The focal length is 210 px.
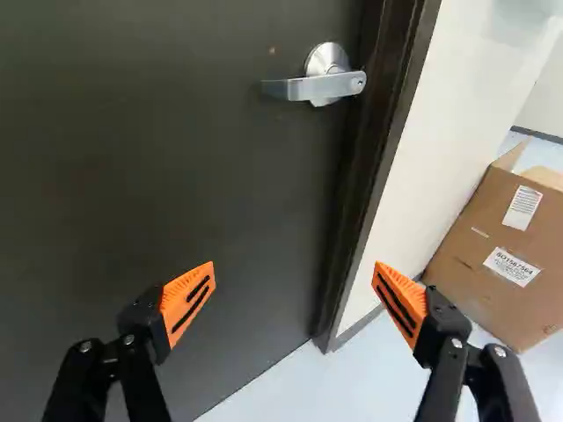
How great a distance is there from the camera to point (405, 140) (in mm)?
382

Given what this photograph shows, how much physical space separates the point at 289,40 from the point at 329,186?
263mm

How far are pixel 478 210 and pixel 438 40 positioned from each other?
79.1cm

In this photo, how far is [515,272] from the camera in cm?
78.8

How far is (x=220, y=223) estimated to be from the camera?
366 millimetres

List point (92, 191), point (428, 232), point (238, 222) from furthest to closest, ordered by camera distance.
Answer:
point (428, 232)
point (238, 222)
point (92, 191)

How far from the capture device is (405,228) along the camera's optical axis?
0.626 m

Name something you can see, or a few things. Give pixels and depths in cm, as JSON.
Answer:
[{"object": "silver door handle", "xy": [325, 85], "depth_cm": 26.0}]

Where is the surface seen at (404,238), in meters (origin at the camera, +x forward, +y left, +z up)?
(0.666, -0.365, -0.061)

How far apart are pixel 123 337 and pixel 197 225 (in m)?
0.259

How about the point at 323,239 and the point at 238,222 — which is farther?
the point at 323,239

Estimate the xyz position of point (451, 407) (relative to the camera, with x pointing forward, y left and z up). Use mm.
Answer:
(77, -62, -72)

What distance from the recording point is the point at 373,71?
317 millimetres

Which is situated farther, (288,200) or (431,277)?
(431,277)

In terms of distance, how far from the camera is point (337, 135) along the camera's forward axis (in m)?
0.395

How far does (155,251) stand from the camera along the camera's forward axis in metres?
0.328

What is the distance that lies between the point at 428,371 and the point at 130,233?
1099mm

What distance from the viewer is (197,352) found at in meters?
0.516
